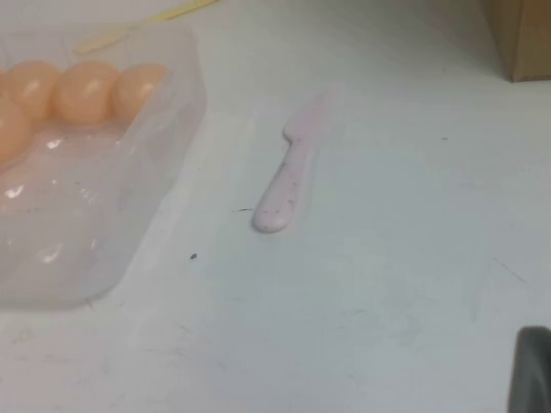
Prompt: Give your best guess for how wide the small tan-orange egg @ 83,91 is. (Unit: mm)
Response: It's about 36 mm across.

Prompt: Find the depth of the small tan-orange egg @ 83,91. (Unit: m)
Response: Its depth is about 0.411 m.

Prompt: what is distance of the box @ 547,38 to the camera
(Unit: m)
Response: About 0.418 m from the camera.

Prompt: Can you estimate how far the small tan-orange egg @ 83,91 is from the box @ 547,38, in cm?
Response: 31.0 cm

